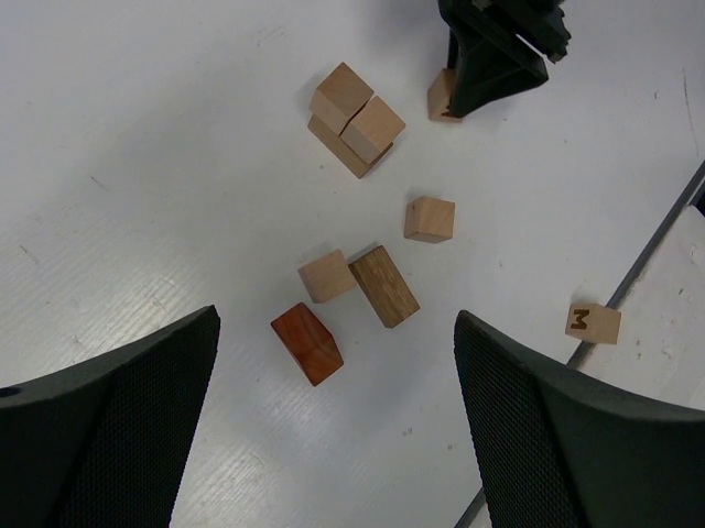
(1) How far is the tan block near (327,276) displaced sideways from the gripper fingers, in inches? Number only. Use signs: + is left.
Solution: +0.5
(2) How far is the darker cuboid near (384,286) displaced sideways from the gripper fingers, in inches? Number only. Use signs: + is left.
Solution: -1.2
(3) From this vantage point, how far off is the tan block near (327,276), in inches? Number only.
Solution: 12.2
